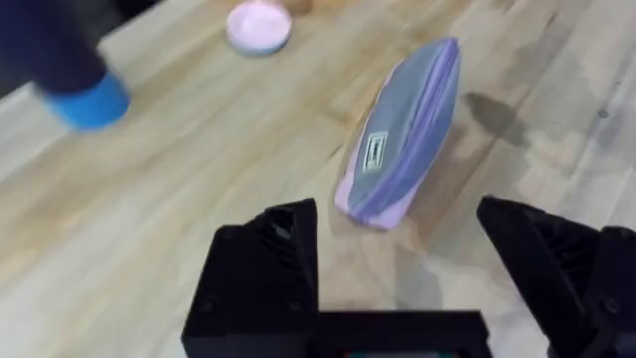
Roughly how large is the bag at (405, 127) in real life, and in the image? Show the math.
True size ≈ 20.8 cm
Edges: (361, 224), (448, 37)
Apparent size = √((448 − 361)² + (224 − 37)²) = 206 px
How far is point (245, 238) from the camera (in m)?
0.135
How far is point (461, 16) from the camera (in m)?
0.524
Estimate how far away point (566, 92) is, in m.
0.480
